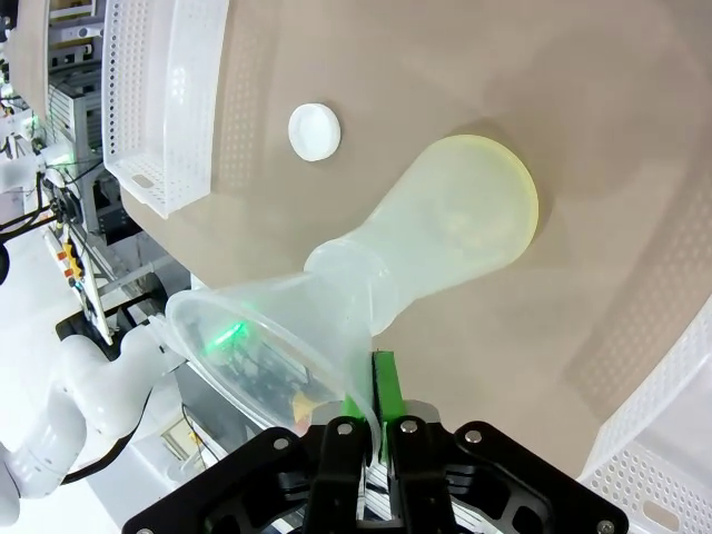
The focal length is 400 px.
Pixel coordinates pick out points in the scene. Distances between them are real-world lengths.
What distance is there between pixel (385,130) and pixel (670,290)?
approximately 0.257 metres
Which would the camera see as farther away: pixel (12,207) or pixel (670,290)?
pixel (12,207)
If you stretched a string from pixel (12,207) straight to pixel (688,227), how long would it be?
approximately 2.579 metres
